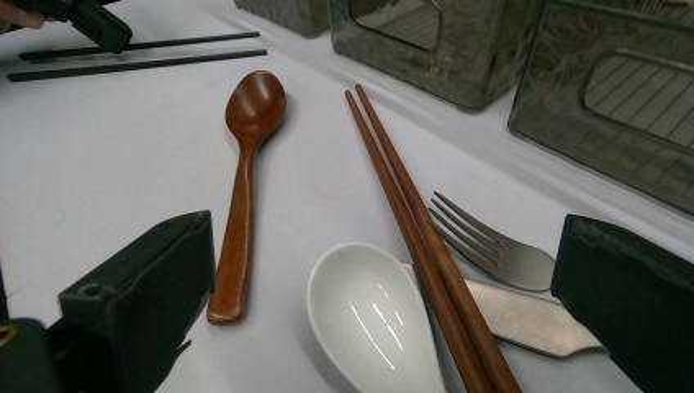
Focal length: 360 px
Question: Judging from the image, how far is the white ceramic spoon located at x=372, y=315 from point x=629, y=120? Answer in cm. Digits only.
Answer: 19.4

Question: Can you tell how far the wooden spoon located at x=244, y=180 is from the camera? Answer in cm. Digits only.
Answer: 19.5

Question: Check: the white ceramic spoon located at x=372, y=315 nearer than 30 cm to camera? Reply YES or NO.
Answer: YES

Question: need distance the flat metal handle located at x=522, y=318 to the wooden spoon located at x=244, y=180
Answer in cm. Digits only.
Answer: 14.7

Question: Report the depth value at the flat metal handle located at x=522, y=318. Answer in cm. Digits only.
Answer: 13.5

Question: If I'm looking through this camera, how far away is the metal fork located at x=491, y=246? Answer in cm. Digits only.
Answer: 16.0

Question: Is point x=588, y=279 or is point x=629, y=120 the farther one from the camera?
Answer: point x=629, y=120

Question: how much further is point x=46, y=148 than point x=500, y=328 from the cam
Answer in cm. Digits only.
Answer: 12.1

